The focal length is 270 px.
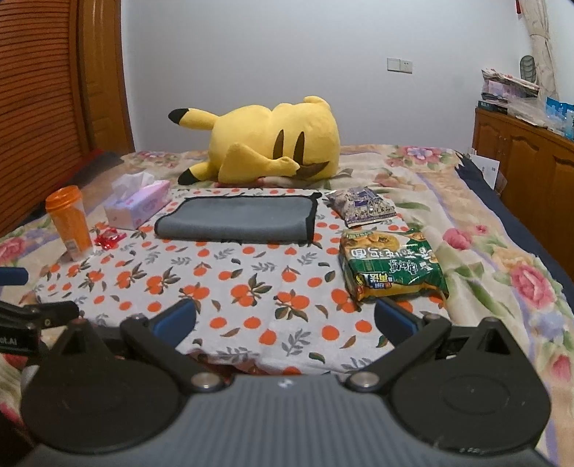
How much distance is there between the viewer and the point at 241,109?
28.61 inches

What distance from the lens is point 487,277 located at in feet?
1.233

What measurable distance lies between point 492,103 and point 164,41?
2246mm

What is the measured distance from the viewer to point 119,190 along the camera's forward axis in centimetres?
48.7

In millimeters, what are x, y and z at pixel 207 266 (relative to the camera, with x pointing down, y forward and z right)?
(50, 404, -122)

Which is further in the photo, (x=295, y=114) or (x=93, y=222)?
(x=295, y=114)

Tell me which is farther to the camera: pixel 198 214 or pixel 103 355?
pixel 198 214

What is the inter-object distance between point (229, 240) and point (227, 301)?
152 millimetres

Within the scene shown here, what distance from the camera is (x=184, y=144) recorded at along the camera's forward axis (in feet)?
6.022

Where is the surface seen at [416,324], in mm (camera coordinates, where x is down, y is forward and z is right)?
(33, 88, 48)

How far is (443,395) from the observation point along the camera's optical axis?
0.145 feet

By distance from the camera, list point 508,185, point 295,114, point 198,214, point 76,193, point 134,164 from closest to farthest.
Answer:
point 76,193 → point 198,214 → point 295,114 → point 134,164 → point 508,185

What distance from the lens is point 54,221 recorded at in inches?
14.20

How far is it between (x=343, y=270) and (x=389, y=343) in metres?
0.131

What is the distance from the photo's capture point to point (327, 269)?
0.386m

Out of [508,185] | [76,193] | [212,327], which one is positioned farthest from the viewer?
[508,185]

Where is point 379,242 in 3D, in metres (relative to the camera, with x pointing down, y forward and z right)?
(0.013, 0.377, 0.135)

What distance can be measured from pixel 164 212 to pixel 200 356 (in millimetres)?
411

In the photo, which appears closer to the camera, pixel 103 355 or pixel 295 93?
pixel 103 355

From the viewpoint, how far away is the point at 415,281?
0.316 meters

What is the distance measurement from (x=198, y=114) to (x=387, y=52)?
4.415 feet

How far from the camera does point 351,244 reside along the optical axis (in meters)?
0.377

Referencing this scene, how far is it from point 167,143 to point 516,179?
91.21 inches
